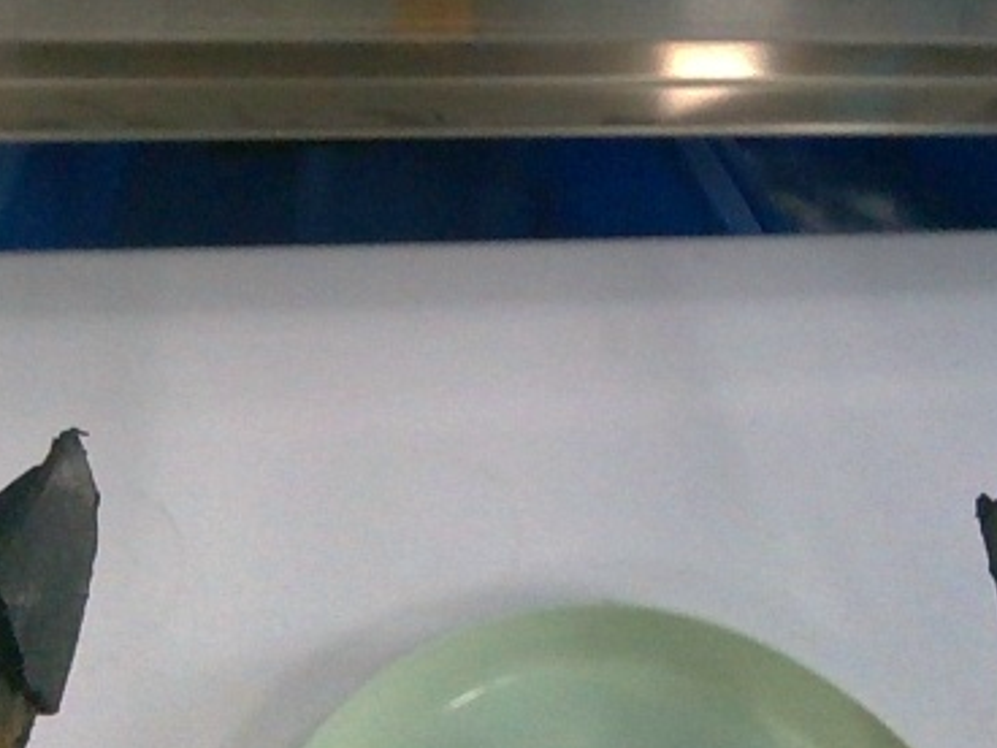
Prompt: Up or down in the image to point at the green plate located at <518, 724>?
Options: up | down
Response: down

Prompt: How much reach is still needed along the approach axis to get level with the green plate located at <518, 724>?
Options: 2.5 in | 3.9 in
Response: 3.9 in

